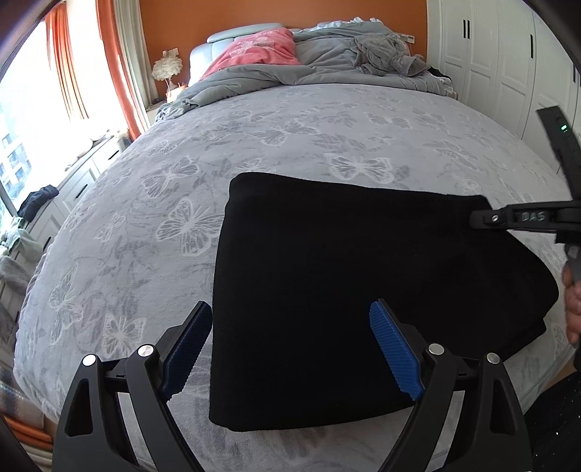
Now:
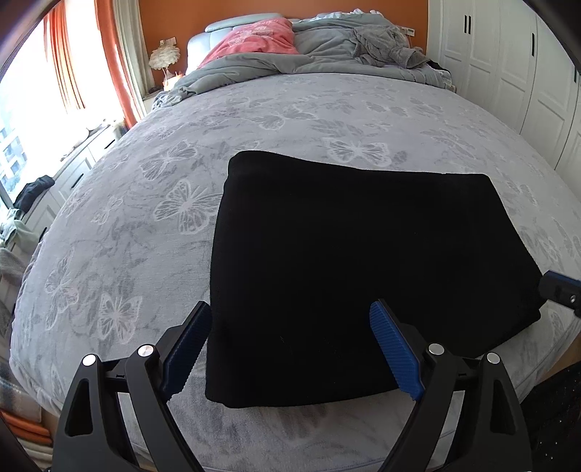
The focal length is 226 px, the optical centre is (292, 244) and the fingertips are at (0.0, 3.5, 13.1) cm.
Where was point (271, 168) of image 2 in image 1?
[272, 189]
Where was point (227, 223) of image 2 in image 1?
[229, 245]
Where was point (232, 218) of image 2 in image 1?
[234, 240]
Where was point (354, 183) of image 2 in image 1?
[355, 203]
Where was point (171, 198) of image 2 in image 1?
[174, 218]
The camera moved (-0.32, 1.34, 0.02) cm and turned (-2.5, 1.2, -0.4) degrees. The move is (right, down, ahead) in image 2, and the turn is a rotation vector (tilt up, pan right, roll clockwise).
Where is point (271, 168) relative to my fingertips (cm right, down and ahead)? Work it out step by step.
In image 1: (272, 189)
Lens distortion: too large to triangulate
Estimated depth ≈ 19.8 cm
Right of the camera ≈ -1.9 cm
Down from the camera ≈ -6.9 cm
From the fingertips = (right, down, depth) - fingertips = (-1.9, -6.9, 19.8) - (0.0, 3.5, 13.1) = (-1.9, -10.4, 6.7) cm
Between the fingers? no
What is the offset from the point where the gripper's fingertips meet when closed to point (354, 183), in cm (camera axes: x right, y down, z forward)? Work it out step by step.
In image 1: (355, 203)
Lens distortion: too large to triangulate
Estimated depth ≈ 19.1 cm
Right of the camera ≈ 5.6 cm
Down from the camera ≈ -5.4 cm
From the fingertips = (right, down, depth) - fingertips = (5.6, -5.4, 19.1) - (0.0, 3.5, 13.1) = (5.6, -8.9, 6.0) cm
Between the fingers? no
